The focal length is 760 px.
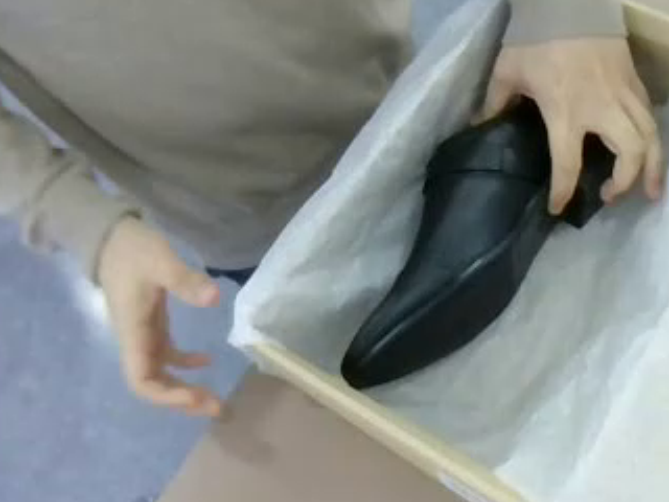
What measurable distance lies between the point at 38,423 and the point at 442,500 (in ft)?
5.296

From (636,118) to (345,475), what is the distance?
0.309m

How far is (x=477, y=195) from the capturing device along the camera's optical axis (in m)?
0.453

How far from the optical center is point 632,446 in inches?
13.79

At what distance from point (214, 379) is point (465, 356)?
125.5 cm

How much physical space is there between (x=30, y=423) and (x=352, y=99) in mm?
1539

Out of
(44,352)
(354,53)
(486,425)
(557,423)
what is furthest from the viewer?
(44,352)

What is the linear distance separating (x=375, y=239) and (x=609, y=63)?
0.625 ft

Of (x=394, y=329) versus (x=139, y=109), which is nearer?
(x=394, y=329)

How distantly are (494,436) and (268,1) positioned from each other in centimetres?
35.3

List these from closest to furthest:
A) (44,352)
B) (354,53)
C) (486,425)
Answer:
(486,425) → (354,53) → (44,352)

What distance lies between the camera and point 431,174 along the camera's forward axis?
0.490 m

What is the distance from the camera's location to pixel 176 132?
591mm

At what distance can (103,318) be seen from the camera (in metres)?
1.905

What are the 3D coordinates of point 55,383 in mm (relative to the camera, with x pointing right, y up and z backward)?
(-733, -328, -1871)

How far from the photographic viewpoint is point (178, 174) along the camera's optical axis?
2.104ft

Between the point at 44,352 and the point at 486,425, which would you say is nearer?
the point at 486,425

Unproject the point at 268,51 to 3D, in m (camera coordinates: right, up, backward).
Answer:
(-0.053, 0.154, -0.576)

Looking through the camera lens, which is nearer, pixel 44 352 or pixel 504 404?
pixel 504 404

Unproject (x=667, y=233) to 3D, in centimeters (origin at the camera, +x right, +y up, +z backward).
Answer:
(18.9, 1.3, -40.5)

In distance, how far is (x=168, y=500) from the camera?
1.797 feet

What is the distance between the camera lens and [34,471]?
1.778 metres

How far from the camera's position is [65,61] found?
51.6 cm
